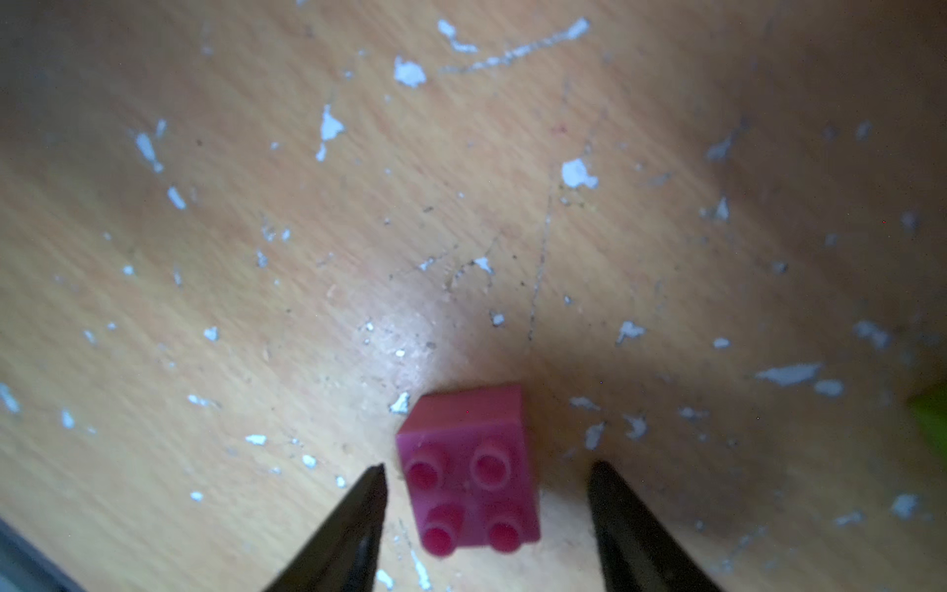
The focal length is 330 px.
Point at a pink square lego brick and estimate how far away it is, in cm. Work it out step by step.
Position in the image: (461, 434)
Edges: (407, 482), (529, 465)
Apparent span = sqrt((529 - 407)^2 + (482 - 465)^2) = 123 px
True span: about 2.9 cm
Depth = focal length * true span / apparent span = 330 * 2.9 / 123 = 7.8 cm
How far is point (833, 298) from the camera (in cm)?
8.2
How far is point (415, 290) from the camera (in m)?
0.096
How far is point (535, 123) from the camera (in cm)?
8.5
